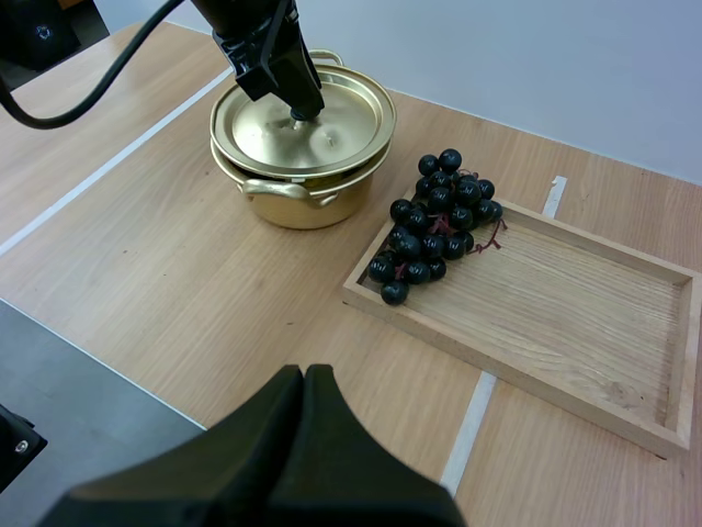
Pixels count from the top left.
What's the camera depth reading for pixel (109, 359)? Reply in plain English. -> In camera coordinates, pixel (109, 359) has a depth of 33.5 centimetres.
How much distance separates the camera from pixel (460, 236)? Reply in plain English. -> The range from the camera to pixel (460, 236) is 36.4 centimetres.
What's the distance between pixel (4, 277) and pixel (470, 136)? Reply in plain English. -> Pixel (4, 277) and pixel (470, 136) sit about 49.3 centimetres from each other.
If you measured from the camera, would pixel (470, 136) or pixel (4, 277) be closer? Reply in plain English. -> For pixel (470, 136) versus pixel (4, 277), closer to the camera is pixel (4, 277).
